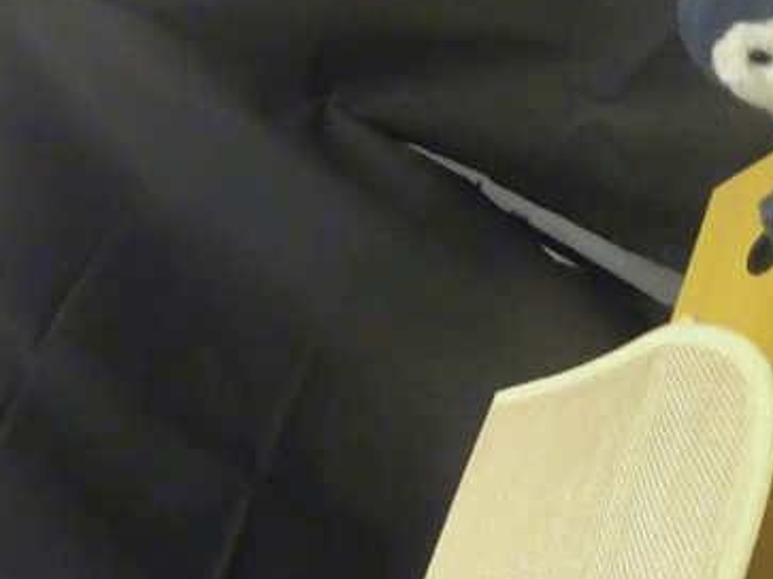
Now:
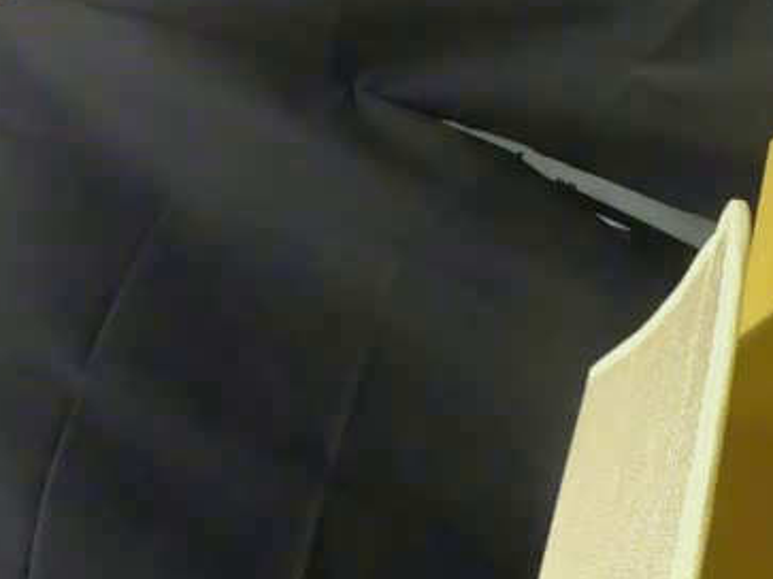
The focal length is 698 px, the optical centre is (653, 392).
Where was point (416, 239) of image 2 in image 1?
[366, 256]
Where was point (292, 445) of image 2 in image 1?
[224, 445]
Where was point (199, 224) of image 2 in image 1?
[163, 221]
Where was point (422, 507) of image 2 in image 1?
[342, 517]
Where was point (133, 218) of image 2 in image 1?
[102, 208]
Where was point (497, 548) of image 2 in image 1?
[410, 563]
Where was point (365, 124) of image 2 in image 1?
[332, 139]
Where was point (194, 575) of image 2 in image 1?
[119, 561]
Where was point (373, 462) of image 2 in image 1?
[299, 469]
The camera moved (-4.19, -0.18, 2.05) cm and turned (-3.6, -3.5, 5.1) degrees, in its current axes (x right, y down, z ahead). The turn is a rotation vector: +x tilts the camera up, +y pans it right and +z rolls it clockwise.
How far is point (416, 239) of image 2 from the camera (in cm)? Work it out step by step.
Same point in image 1: (366, 256)
Lens distortion: too large to triangulate
Depth ≈ 84.9 cm
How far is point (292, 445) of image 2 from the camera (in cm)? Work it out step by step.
Same point in image 1: (224, 445)
Lens distortion: too large to triangulate
Depth ≈ 78.0 cm
